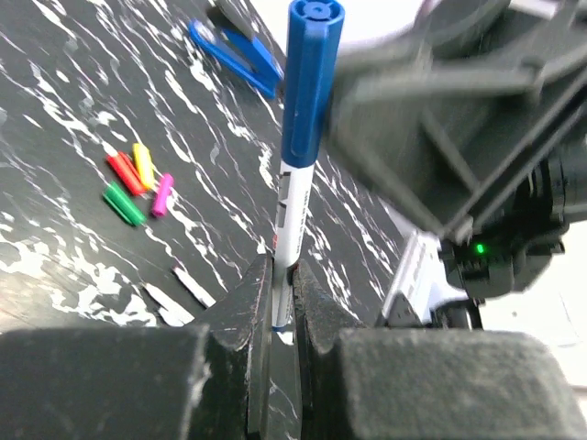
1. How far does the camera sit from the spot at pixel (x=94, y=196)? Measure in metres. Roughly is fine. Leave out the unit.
0.30
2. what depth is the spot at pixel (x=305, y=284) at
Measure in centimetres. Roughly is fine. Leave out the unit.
11
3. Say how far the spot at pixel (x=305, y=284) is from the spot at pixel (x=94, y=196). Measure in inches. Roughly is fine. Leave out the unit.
10
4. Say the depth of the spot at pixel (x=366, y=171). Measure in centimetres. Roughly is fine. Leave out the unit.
11
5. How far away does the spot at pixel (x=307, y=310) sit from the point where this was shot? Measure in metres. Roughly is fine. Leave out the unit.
0.09
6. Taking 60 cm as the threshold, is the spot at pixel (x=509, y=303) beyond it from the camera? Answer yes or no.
No.
